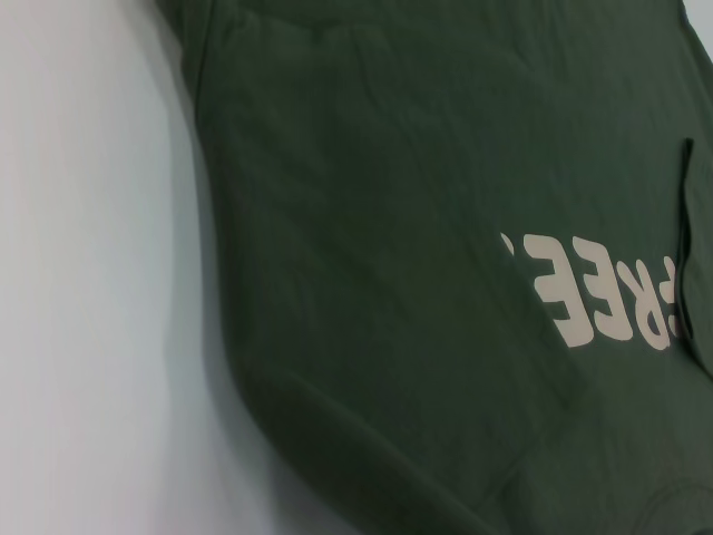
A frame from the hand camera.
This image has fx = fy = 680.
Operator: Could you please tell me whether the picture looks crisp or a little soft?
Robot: The picture looks a little soft, with smooth, slightly blurred detail.
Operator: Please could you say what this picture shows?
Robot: It shows a close view of a dark green, shirt-like garment with pale printed letters, lying on a white surface.
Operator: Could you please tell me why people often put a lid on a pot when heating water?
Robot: A lid keeps heat in, so the water boils sooner.
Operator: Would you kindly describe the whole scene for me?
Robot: A dark green garment, which looks like a shirt, lies on a plain white surface. Pale lettering is printed on it, appearing upside down or mirrored, and part of it is covered by folded fabric. The left side of the view is empty white surface.
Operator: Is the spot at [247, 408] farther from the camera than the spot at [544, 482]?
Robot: nope
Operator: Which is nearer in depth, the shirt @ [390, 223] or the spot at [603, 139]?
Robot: the shirt @ [390, 223]
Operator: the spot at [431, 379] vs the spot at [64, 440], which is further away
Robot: the spot at [431, 379]
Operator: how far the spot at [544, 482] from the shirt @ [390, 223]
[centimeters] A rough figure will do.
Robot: 11 cm
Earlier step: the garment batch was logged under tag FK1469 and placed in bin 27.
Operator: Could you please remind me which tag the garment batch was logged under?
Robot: The garment batch was logged under tag FK1469.
